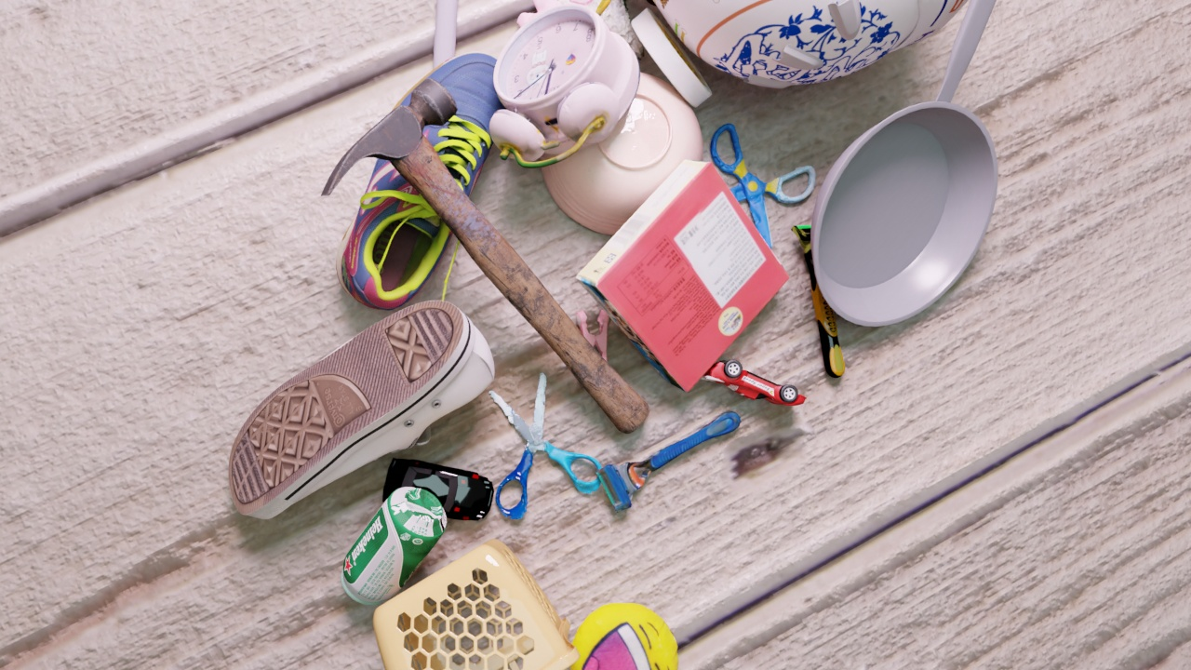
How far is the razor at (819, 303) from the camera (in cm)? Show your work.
Opposite edges: (802, 224), (839, 377)
Actual size across the line of sight ≈ 14.6 cm
Size in the image = √((839 - 802)² + (377 - 224)²) = 157 px
Focal length ≈ 850 px
Depth = focal length · actual size / size in the image = 850 · 14.6 / 157 = 79.0 cm
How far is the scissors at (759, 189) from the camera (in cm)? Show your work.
Opposite edges: (713, 133), (803, 201)
Actual size across the line of sight ≈ 10.6 cm
Size in the image = √((803 - 713)² + (201 - 133)²) = 113 px
Depth = focal length · actual size / size in the image = 850 · 10.6 / 113 = 79.7 cm
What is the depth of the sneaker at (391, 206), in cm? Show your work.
Opposite edges: (483, 54), (365, 306)
Actual size across the line of sight ≈ 23.2 cm
Size in the image = √((483 - 365)² + (306 - 54)²) = 278 px
Depth = focal length · actual size / size in the image = 850 · 23.2 / 278 = 70.9 cm
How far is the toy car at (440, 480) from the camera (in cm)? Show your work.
Opposite edges: (385, 478), (491, 501)
Actual size across the line of sight ≈ 9.2 cm
Size in the image = √((491 - 385)² + (501 - 478)²) = 108 px
Depth = focal length · actual size / size in the image = 850 · 9.2 / 108 = 72.4 cm
